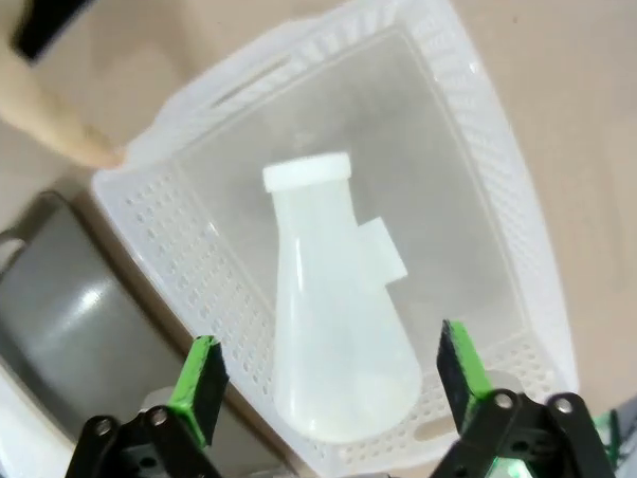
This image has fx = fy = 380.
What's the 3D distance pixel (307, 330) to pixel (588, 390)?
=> about 31.9 cm
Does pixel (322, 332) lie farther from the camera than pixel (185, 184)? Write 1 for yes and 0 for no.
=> 0
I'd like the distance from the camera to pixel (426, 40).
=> about 21.2 cm
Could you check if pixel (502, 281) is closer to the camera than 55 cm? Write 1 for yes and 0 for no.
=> 1
